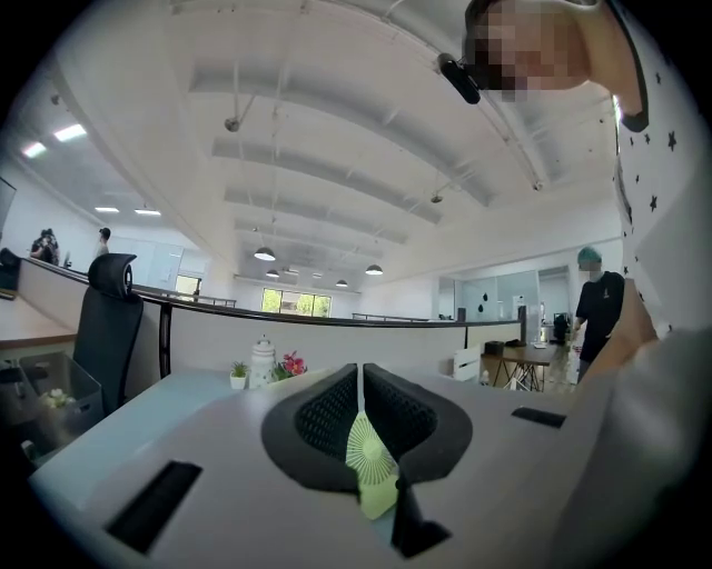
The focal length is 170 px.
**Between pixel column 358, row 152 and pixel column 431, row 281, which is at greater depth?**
pixel column 431, row 281

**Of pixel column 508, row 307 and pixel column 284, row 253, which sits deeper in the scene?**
pixel column 284, row 253

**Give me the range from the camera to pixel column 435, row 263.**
432 cm

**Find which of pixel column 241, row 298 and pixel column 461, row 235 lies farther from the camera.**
pixel column 241, row 298

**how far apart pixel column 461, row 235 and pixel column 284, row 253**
589 cm

